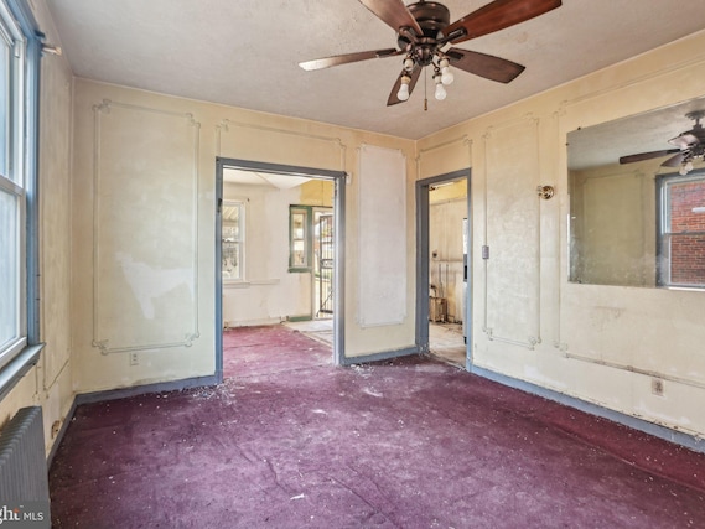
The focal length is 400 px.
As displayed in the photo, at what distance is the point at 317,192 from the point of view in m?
7.32

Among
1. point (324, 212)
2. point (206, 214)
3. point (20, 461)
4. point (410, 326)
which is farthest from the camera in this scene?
point (324, 212)

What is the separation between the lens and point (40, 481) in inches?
64.8

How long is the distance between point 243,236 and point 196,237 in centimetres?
316

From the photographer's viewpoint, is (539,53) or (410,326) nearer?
(539,53)

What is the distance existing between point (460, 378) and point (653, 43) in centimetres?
306

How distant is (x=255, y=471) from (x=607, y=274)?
9.27 feet

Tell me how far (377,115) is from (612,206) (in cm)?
228

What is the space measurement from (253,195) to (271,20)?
4.62 meters

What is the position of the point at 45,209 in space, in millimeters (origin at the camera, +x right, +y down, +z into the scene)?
(-1775, -315, 2331)

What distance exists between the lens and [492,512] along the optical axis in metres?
1.88

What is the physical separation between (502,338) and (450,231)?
3547mm

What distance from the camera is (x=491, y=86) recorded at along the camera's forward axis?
10.7ft

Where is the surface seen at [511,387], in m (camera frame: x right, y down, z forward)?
(1.48, 1.14, 3.68)

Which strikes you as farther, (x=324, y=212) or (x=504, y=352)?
(x=324, y=212)

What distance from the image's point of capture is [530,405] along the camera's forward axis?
10.6 ft

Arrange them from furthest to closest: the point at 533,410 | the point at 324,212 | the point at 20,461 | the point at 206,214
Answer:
the point at 324,212, the point at 206,214, the point at 533,410, the point at 20,461

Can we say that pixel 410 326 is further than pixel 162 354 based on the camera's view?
Yes

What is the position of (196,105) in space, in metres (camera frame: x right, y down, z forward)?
(-1.42, -1.45, 3.65)

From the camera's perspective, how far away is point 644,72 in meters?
2.73

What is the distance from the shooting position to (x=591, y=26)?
95.5 inches

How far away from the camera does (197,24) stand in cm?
246

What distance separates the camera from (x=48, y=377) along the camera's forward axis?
2.38 metres
